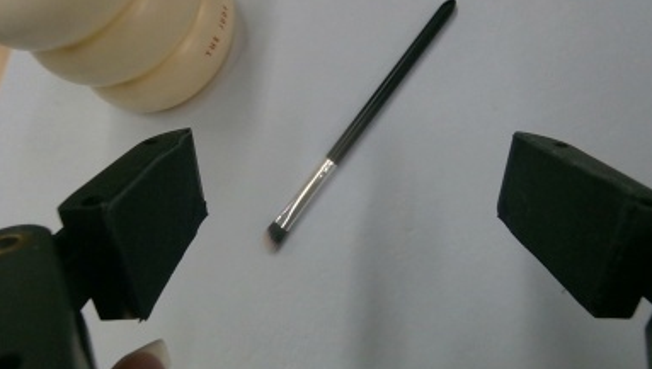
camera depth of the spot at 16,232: 0.067 m
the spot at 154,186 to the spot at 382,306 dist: 0.117 m
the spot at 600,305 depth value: 0.072 m
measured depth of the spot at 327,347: 0.165 m
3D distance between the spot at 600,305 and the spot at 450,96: 0.124 m
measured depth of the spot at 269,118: 0.205 m
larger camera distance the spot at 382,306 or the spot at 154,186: the spot at 382,306
